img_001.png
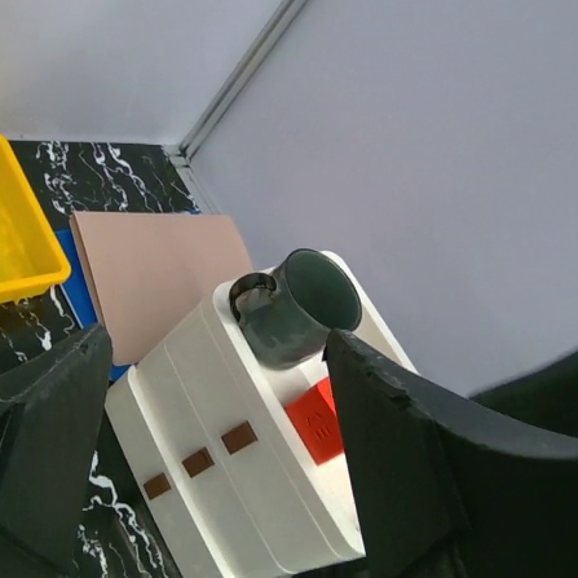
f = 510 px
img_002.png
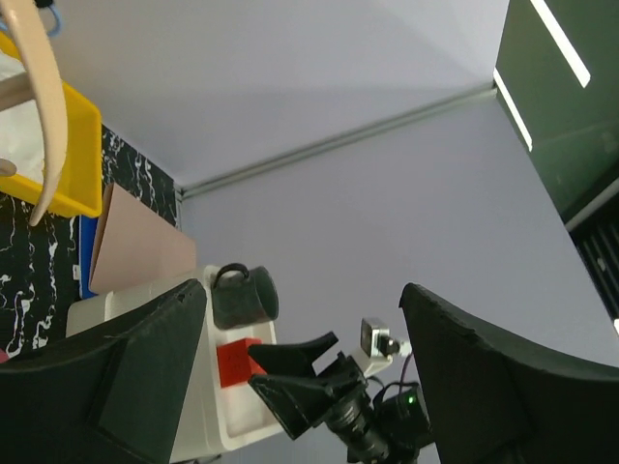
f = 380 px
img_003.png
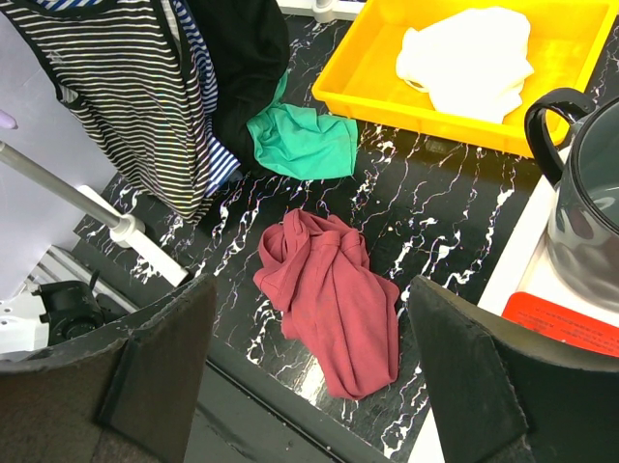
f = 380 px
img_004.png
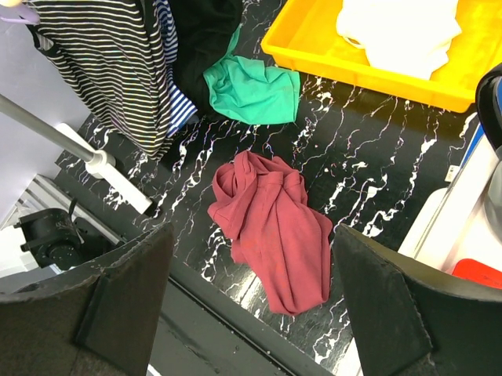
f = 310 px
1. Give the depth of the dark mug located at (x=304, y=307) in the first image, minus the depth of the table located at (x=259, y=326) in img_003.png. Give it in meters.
-0.088 m
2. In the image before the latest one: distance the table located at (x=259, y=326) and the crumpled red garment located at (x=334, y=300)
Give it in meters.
0.144 m
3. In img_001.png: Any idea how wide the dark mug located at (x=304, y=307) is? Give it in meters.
0.083 m
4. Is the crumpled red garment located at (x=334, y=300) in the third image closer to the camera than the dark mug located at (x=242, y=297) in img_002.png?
Yes
